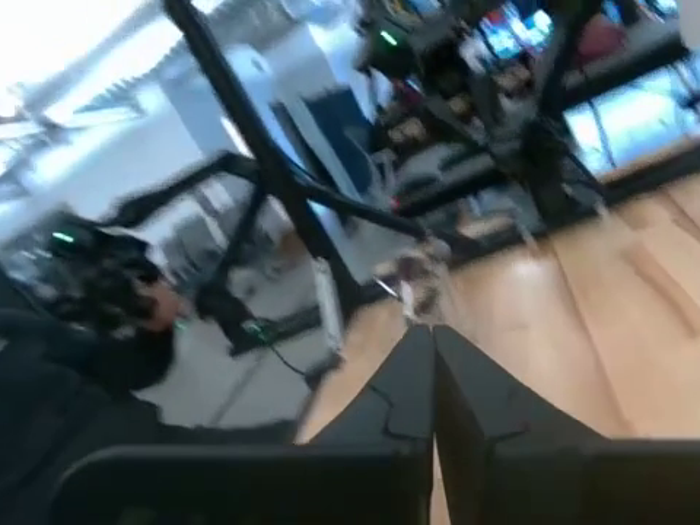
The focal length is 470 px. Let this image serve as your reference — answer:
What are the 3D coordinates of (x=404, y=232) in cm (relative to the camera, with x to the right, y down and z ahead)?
(8.6, -4.7, 73.5)

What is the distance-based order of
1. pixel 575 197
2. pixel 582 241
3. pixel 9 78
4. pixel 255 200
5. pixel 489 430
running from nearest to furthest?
pixel 489 430 → pixel 582 241 → pixel 575 197 → pixel 255 200 → pixel 9 78

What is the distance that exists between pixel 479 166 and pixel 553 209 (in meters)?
0.388

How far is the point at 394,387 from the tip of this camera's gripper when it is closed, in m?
0.037

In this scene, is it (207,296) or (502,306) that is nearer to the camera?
(502,306)

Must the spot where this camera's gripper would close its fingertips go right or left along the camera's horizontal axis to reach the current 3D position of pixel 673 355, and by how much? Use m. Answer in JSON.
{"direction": "right", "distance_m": 0.241}

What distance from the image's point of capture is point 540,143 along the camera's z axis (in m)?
0.638

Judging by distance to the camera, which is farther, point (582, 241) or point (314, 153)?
point (314, 153)

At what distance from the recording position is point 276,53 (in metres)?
4.935

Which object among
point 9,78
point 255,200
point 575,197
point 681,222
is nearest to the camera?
point 681,222

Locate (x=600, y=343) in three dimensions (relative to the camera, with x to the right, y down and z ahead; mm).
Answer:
(230, 74, 417)

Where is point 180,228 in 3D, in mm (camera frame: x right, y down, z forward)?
(-1713, -348, 4950)

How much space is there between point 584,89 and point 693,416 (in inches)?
30.87

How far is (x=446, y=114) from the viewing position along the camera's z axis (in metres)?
0.530

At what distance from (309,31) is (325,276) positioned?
476.6 centimetres

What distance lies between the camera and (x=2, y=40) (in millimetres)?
4349

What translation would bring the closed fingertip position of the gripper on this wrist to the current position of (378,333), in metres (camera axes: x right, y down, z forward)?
(0.023, 0.084, 0.582)

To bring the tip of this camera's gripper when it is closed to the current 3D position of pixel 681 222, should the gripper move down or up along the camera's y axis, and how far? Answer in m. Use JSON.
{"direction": "up", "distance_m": 0.066}

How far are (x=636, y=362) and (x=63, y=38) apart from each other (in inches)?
213.34

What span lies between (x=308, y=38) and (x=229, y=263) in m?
4.642

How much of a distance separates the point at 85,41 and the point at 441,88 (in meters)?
5.080

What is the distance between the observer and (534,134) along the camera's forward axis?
63.5 cm

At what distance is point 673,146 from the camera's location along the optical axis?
26.99 inches

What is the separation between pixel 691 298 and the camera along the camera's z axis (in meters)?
0.403

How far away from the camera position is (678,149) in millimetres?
670

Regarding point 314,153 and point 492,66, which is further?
point 314,153

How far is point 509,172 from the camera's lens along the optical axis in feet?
2.214
